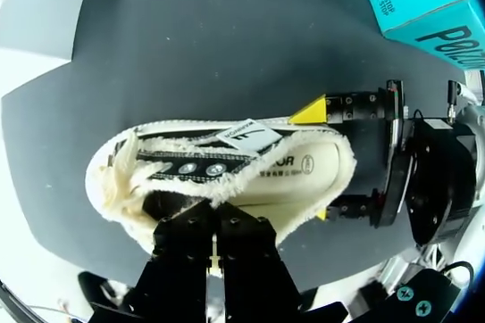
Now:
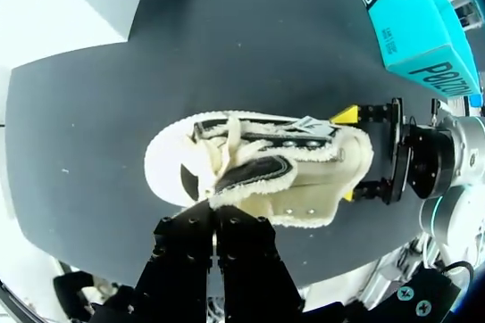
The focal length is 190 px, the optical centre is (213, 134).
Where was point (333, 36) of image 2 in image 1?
[303, 0]
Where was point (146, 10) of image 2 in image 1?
[86, 22]
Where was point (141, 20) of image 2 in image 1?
[82, 34]
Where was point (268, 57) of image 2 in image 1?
[209, 45]
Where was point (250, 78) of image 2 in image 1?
[187, 75]
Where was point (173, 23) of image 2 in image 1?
[109, 30]
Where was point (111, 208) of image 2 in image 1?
[87, 217]
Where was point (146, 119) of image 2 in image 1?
[96, 135]
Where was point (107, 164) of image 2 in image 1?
[76, 179]
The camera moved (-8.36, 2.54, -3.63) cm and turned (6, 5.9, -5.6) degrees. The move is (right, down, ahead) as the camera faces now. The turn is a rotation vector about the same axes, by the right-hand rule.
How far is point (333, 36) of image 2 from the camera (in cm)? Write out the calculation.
Match in image 1: (303, 0)
Lens distortion: too large to triangulate
Depth ≈ 21.3 cm
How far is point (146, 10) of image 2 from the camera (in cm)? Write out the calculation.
Match in image 1: (86, 22)
Lens distortion: too large to triangulate
Depth ≈ 22.0 cm
